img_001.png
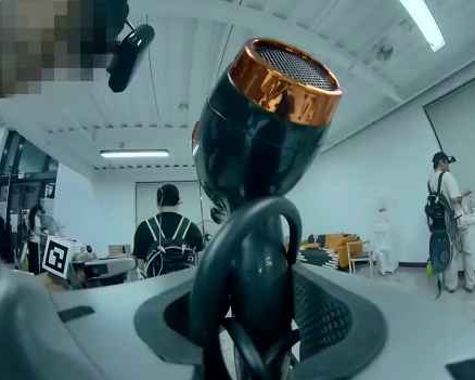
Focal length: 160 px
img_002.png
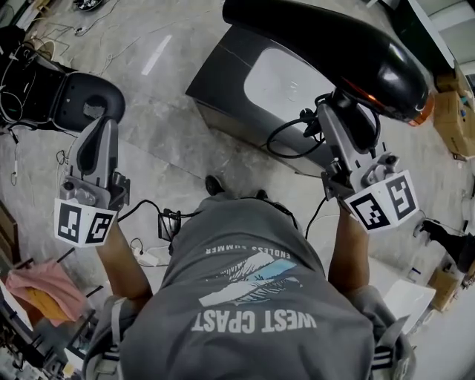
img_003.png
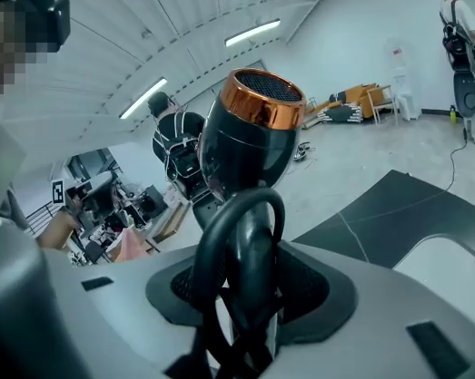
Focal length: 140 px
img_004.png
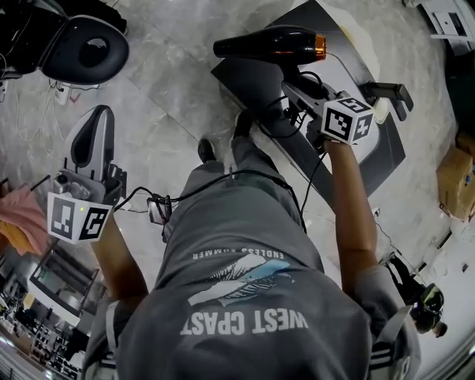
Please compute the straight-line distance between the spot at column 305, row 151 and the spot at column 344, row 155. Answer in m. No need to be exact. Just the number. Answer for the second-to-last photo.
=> 0.9
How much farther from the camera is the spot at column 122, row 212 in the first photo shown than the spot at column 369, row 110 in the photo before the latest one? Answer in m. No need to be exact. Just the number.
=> 2.3
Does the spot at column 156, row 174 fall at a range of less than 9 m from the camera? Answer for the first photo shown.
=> yes
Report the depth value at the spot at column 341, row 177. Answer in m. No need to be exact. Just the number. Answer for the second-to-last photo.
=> 1.3
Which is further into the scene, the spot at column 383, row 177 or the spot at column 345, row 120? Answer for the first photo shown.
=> spot at column 345, row 120
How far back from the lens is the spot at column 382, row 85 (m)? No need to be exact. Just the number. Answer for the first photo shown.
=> 1.4
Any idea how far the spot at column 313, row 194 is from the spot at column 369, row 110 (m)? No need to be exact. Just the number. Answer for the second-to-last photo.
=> 2.0
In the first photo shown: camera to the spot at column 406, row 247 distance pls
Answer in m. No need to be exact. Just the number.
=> 1.8
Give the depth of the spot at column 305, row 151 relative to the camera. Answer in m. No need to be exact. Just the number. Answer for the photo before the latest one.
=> 2.4
